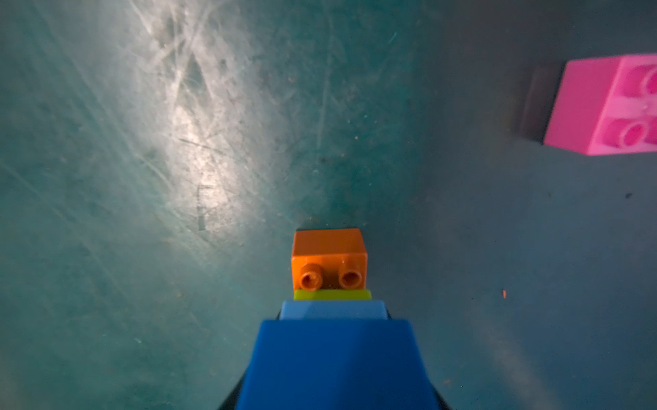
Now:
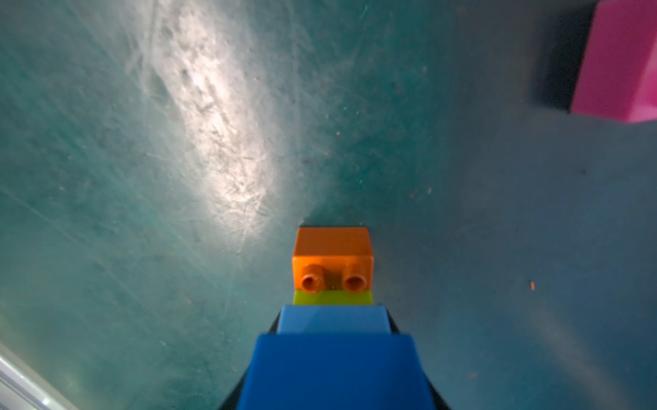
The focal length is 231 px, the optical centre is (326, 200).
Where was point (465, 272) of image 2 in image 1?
[450, 278]
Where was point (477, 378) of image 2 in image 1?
[451, 386]
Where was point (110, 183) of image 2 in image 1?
[120, 159]
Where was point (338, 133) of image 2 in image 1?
[356, 138]
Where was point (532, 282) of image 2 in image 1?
[504, 290]
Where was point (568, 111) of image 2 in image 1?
[541, 142]
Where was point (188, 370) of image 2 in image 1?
[161, 373]
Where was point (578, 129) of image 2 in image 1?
[547, 160]
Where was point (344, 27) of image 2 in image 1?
[374, 47]
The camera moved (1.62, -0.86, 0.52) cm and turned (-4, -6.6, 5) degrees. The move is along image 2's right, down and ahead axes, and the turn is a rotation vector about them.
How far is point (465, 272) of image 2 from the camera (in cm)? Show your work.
In image 1: (450, 278)
Lens distortion: small
With the camera's turn undone = (450, 278) rotated by (4, 6.6, -5) degrees = (490, 253)
Disparity in x = 490 - 465 = 25 px
Pixels from centre = 490 - 326 = 164 px
Depth = (focal length * move right - pixels from centre * move ahead) / disparity = (231 * 1.62 - 164 * 0.52) / 25 = (374.22 - 85.28) / 25 = 288.94 / 25 = 11.6 cm
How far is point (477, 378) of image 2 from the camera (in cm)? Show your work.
In image 1: (451, 386)
Lens distortion: small, but non-square pixels can throw off triangulation
Depth: about 15.3 cm
